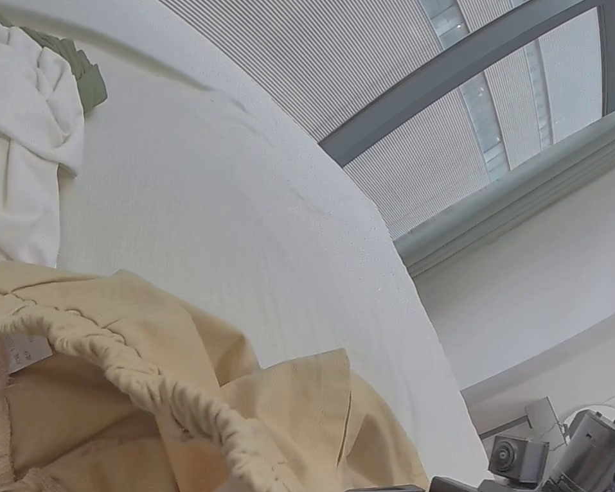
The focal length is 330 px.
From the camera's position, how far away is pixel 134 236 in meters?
0.240

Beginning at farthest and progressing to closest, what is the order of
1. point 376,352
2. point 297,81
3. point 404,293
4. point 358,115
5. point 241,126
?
point 358,115, point 297,81, point 404,293, point 241,126, point 376,352

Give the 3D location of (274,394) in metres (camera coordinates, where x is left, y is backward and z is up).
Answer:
(0.018, -0.168, -0.080)

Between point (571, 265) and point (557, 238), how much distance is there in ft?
0.616

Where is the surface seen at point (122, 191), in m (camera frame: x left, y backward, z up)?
(0.151, -0.257, 0.051)

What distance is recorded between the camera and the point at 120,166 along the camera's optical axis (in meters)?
0.273

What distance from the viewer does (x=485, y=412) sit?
6.865 ft

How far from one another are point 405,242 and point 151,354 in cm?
191.8

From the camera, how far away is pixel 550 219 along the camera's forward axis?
187.6cm

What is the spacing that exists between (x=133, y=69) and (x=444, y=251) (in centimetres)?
191.7

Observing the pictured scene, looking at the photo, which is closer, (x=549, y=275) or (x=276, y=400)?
(x=276, y=400)

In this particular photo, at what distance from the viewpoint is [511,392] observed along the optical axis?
2.045m

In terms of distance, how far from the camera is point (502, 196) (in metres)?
1.728

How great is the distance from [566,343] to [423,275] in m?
0.984

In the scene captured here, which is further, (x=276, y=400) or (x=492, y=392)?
(x=492, y=392)

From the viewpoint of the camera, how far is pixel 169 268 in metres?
0.252

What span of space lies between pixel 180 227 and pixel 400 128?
1407mm

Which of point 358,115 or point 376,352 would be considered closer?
point 376,352

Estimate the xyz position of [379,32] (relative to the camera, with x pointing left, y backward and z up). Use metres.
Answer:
(-0.286, -1.244, 0.852)

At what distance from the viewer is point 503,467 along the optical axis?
0.558 feet

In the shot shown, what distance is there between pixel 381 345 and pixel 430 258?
1.577 m

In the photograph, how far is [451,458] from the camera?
555 mm

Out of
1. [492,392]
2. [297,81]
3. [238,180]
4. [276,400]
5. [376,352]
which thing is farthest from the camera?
[492,392]
